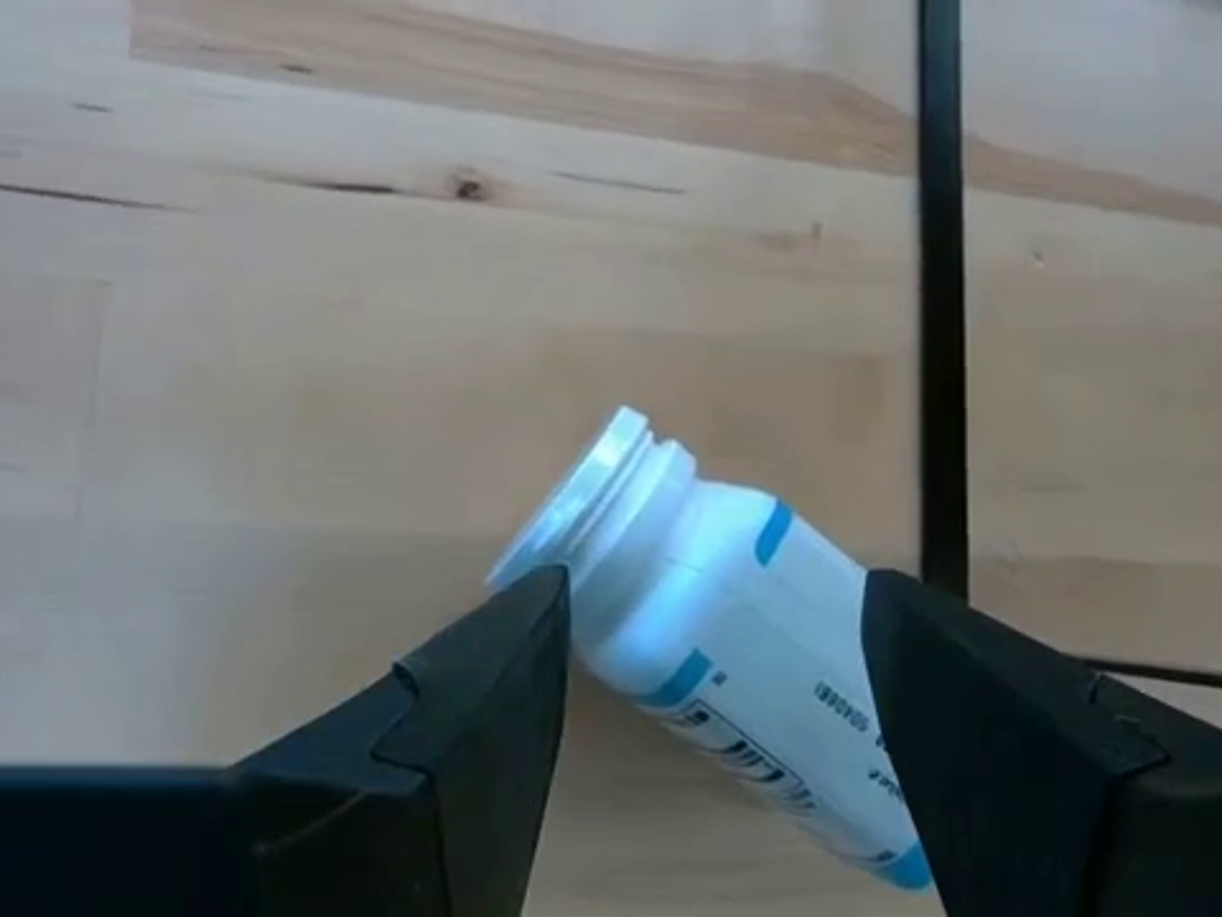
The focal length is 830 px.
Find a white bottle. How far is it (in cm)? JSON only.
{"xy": [716, 589], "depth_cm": 12.0}
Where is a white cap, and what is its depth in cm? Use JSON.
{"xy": [563, 513], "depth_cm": 12.3}
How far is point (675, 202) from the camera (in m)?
0.180
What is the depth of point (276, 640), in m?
0.150
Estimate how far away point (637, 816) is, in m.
0.162
